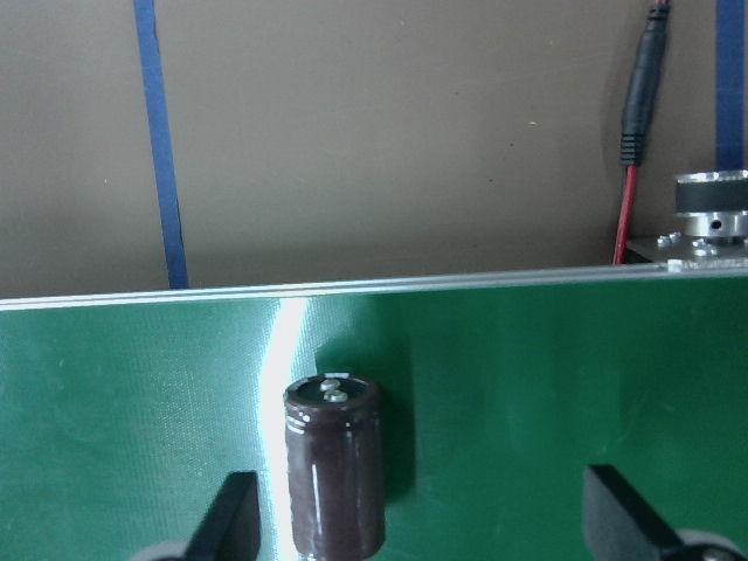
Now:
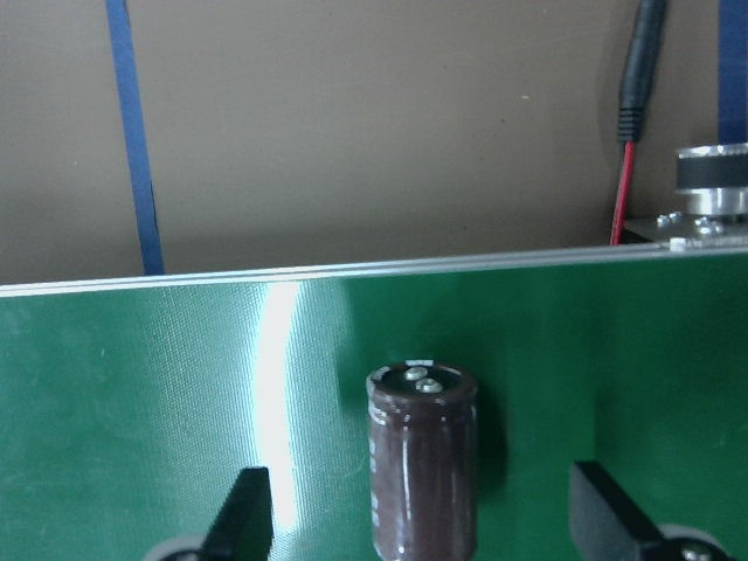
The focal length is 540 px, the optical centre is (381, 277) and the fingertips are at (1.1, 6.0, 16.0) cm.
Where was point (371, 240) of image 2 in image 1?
[383, 256]
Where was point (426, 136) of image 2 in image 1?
[438, 158]
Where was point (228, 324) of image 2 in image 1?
[226, 337]
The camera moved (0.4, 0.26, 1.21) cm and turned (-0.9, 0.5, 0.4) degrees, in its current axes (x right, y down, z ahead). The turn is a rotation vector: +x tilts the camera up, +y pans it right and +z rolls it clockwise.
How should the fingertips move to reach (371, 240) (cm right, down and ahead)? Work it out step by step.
In image 1: (383, 256)
Lens distortion: small
Corrected for the turn = (383, 256) rotated by (0.9, -0.5, -0.4) degrees = (378, 248)
Shift in y = 248 − 240 = 8 px, too small to triangulate
Depth by eye ≈ 23.1 cm
Right of the camera = (x − centre x) × depth ÷ focal length = (371 − 381) × 23.1 ÷ 540 = -0.4 cm
Down from the camera = (y − centre y) × depth ÷ focal length = (240 − 277) × 23.1 ÷ 540 = -1.6 cm
From the fingertips = (right, down, depth) − fingertips = (-0.4, -1.6, 23.1) − (1.1, 6.0, 16.0) = (-1.5, -7.6, 7.1) cm
Would the fingertips close on that exact spot? no
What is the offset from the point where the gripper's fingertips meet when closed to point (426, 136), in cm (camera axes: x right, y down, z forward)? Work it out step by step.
In image 1: (438, 158)
Lens distortion: small
Corrected for the turn = (438, 158) rotated by (0.9, -0.5, -0.4) degrees = (433, 149)
Shift in y = 149 − 136 = 13 px
Pixels from centre = 149 − 277 = -128 px
Depth = (focal length × move down − pixels from centre × move ahead) ÷ shift = (540 × 0.26 − (-128) × 1.21) ÷ 13 = (140.4 − (-154.88)) ÷ 13 = 295.28 ÷ 13 = 22.7 cm
Right of the camera = (x − centre x) × depth ÷ focal length = (426 − 381) × 22.7 ÷ 540 = 1.9 cm
Down from the camera = (y − centre y) × depth ÷ focal length = (136 − 277) × 22.7 ÷ 540 = -5.9 cm
From the fingertips = (right, down, depth) − fingertips = (1.9, -5.9, 22.7) − (1.1, 6.0, 16.0) = (0.8, -11.9, 6.7) cm
Would the fingertips close on that exact spot? no
